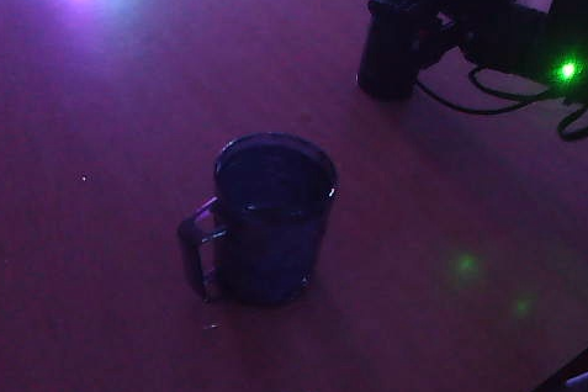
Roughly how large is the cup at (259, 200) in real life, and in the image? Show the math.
Actual size ≈ 12.2 cm
Edges: (230, 299), (280, 133)
Size in the image = sqrt((280 - 230)^2 + (299 - 133)^2) = 173 px
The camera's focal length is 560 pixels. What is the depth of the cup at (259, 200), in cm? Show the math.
Depth = focal length * actual size / size in the image = 560 * 12.2 / 173 = 39.5 cm
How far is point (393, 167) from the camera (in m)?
0.53
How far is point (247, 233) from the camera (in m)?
0.34
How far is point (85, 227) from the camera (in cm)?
42.1
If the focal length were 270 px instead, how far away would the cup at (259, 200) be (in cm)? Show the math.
Depth = focal length * actual size / size in the image = 270 * 12.2 / 173 = 19.0 cm
